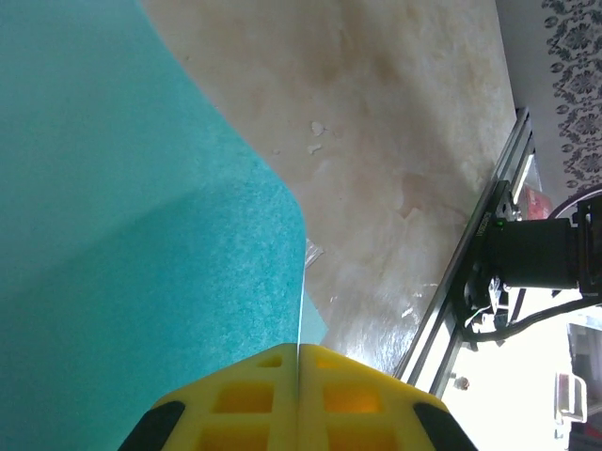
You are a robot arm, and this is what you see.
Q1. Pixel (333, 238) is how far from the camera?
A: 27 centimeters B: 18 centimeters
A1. B: 18 centimeters

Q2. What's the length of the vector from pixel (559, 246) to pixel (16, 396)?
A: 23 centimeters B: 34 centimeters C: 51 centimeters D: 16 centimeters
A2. B: 34 centimeters

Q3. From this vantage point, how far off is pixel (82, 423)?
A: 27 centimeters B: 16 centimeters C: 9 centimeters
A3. C: 9 centimeters

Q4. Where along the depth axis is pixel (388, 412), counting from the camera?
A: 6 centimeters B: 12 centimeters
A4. A: 6 centimeters

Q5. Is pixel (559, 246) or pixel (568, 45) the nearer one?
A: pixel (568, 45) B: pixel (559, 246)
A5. B: pixel (559, 246)

